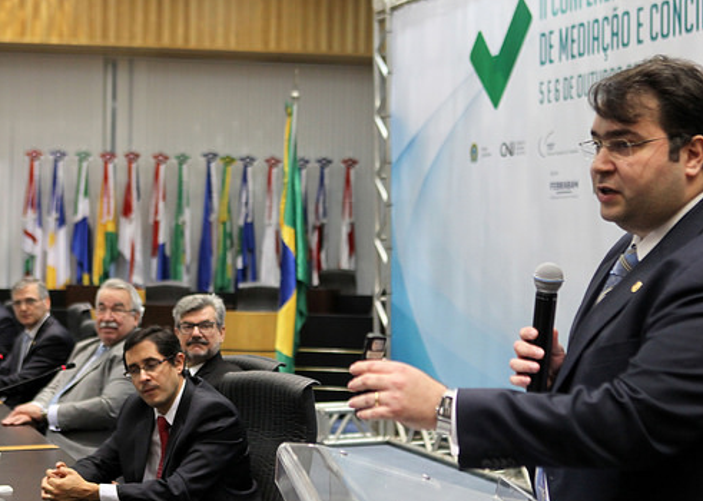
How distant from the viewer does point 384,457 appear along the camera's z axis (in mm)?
7749

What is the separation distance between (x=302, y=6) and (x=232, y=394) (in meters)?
9.32

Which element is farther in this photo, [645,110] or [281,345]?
[281,345]

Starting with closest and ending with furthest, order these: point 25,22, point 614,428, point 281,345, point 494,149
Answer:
point 614,428, point 494,149, point 281,345, point 25,22

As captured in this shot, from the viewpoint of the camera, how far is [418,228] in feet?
23.8

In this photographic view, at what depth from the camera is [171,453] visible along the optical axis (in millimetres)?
3431

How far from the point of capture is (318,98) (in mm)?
13131

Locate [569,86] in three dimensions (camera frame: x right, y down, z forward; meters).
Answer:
(1.16, -0.87, 5.65)

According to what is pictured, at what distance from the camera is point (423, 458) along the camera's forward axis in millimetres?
7658

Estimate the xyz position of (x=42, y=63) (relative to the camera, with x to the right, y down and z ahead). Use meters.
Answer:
(-3.74, -2.26, 12.74)

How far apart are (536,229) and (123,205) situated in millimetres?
7658

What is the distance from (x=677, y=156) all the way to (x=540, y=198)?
436 cm

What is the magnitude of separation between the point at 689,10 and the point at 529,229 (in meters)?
1.64

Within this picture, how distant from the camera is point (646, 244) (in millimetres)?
1639

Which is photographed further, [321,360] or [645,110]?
[321,360]

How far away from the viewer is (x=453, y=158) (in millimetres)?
6823

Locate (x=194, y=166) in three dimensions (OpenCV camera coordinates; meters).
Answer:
(-1.92, -1.02, 12.91)

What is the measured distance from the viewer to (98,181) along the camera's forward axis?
505 inches

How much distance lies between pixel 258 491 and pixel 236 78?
33.0 ft

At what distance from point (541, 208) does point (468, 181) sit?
2.83 ft

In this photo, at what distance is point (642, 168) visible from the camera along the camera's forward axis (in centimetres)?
153

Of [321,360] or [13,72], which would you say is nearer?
[321,360]

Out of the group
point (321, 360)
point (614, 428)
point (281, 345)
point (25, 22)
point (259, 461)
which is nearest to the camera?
point (614, 428)
